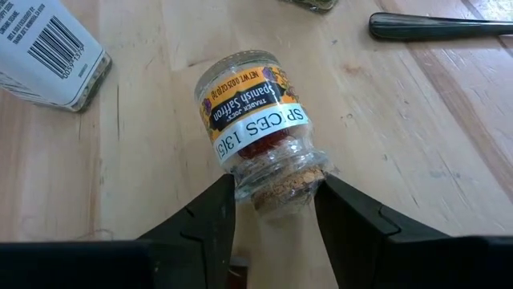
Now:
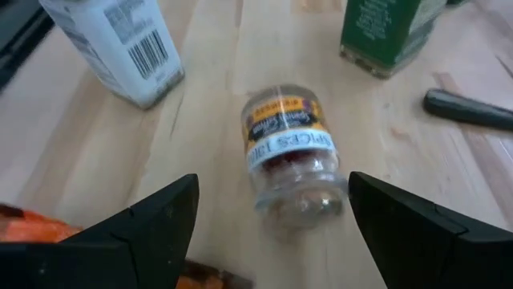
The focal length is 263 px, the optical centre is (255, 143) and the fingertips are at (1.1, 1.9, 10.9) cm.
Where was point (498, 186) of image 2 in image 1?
[451, 97]
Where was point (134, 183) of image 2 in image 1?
[94, 196]
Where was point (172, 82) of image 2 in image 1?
[100, 72]
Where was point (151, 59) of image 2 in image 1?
[62, 54]
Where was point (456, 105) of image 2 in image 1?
[400, 25]
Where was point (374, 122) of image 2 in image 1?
[326, 63]
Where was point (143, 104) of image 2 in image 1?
[73, 107]
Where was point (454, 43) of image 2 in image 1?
out of view
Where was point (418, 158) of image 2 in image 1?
[375, 89]
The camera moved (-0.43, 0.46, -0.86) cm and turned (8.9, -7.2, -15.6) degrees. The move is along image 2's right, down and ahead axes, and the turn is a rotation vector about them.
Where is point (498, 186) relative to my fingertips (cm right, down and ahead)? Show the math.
In image 1: (451, 97)
Lens distortion: small
With the camera's turn undone = (451, 97) rotated by (-8.9, 7.2, 15.6) degrees = (508, 200)
Disparity in y = 200 - 186 = 14 px
Pixels from centre = 200 - 143 = 57 px
Depth = (focal length × move down - pixels from centre × move ahead) / disparity = (263 × 0.46 - 57 × (-0.86)) / 14 = (120.98 - (-49.02)) / 14 = 170 / 14 = 12.1 cm
Right of the camera ≈ 11.4 cm
Down from the camera ≈ 2.0 cm
Offset = (right, down, depth) - fingertips = (11.4, 2.0, 12.1) - (1.1, 1.9, 10.9) = (10.3, 0.1, 1.2) cm
Between the fingers? no
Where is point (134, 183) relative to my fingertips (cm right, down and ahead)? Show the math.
In image 1: (94, 196)
Lens distortion: small
With the camera's turn undone = (94, 196) rotated by (-8.9, 7.2, 15.6) degrees = (119, 194)
Disparity in x = 119 - 134 = -15 px
Pixels from centre = 119 - 255 = -136 px
Depth = (focal length × move right - pixels from centre × move ahead) / disparity = (263 × (-0.43) - (-136) × (-0.86)) / (-15) = (-113.09 - 116.96) / (-15) = -230.05 / (-15) = 15.3 cm
Right of the camera = (x - centre x) × depth / focal length = (134 - 255) × 15.3 / 263 = -7.0 cm
Down from the camera = (y - centre y) × depth / focal length = (183 - 143) × 15.3 / 263 = 2.3 cm
Offset = (right, down, depth) - fingertips = (-7.0, 2.3, 15.3) - (1.1, 1.9, 10.9) = (-8.1, 0.4, 4.4) cm
Between the fingers? no
